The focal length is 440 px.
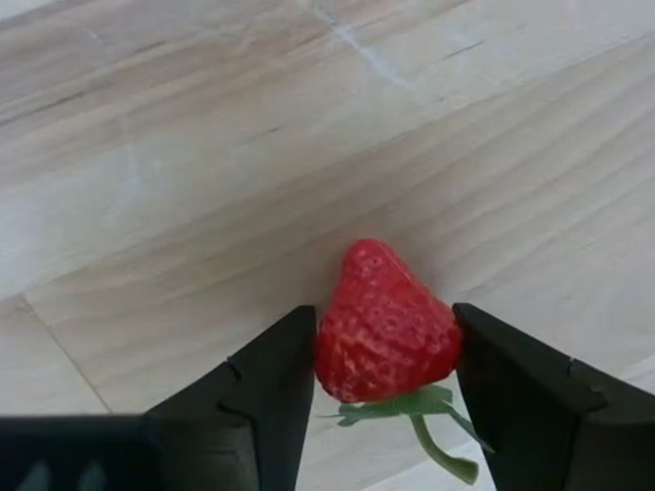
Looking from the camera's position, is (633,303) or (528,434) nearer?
(528,434)

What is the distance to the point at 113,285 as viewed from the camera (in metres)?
0.098

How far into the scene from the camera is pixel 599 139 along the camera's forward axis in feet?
0.351

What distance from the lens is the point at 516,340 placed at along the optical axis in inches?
3.17

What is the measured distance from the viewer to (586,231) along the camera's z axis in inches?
4.50

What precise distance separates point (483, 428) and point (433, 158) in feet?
0.193

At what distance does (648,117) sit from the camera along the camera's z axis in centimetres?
10.8

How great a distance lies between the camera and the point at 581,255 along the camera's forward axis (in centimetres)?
11.6

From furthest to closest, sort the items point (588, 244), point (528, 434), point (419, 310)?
point (588, 244)
point (419, 310)
point (528, 434)

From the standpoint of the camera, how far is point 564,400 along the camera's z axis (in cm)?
6.0

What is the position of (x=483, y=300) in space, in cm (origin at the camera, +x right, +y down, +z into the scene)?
(4.1, 1.5, 11.5)

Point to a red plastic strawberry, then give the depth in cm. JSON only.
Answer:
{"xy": [384, 321], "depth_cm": 8.6}

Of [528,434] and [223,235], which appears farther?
[223,235]

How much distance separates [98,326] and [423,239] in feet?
0.253

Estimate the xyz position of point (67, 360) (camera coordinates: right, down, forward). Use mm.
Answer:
(-58, 26, 101)

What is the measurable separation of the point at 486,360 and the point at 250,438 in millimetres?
49

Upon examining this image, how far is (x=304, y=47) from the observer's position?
9.0cm

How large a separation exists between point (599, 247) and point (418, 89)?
0.221 ft
